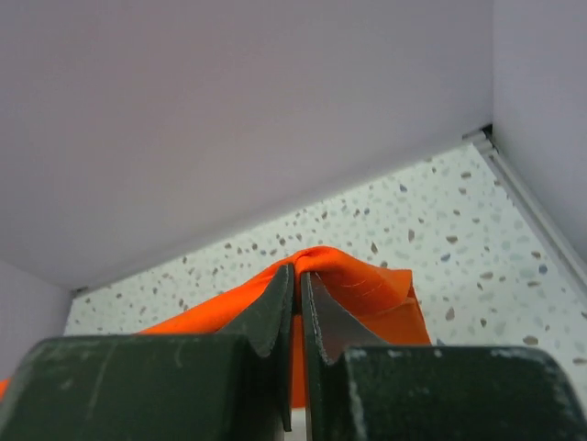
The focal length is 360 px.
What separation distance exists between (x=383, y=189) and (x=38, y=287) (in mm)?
935

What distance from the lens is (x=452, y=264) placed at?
2.058ft

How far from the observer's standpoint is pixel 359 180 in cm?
81.4

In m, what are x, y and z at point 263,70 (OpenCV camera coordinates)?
(-0.062, -0.261, 0.602)

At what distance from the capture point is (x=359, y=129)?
0.73 m

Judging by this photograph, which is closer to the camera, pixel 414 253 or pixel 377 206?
pixel 414 253

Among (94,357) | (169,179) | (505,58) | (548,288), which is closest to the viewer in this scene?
(94,357)

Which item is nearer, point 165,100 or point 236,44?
point 236,44

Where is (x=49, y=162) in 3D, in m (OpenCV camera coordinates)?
(-0.478, -0.121, 0.676)

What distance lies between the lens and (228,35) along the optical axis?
1.805 ft

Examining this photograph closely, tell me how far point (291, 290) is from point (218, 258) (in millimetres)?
777

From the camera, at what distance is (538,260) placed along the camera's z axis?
22.58 inches

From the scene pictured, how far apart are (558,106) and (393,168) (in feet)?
1.10

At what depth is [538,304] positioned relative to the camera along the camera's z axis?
1.772 feet

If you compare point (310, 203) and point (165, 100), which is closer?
point (165, 100)

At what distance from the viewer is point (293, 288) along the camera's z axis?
11.6 centimetres

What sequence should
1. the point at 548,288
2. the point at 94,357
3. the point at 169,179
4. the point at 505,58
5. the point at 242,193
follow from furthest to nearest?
1. the point at 242,193
2. the point at 169,179
3. the point at 505,58
4. the point at 548,288
5. the point at 94,357

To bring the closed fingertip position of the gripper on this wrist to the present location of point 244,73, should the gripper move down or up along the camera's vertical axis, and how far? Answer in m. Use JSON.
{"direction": "up", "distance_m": 0.272}

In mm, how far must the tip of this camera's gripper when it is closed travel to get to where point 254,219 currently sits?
736

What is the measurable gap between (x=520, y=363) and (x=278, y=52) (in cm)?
62.6

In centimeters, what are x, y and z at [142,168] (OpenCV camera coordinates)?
(-31.8, -11.5, 72.1)

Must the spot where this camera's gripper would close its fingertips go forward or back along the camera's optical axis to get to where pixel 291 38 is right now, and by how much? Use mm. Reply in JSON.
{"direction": "forward", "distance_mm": 419}

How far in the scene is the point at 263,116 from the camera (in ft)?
2.20

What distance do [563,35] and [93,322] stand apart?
3.593 feet

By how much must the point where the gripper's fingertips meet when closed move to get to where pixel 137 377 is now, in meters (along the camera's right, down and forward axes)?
(-0.013, -0.005, -0.118)

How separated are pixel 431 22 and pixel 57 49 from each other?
58.0 centimetres

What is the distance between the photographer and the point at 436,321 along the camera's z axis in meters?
0.59
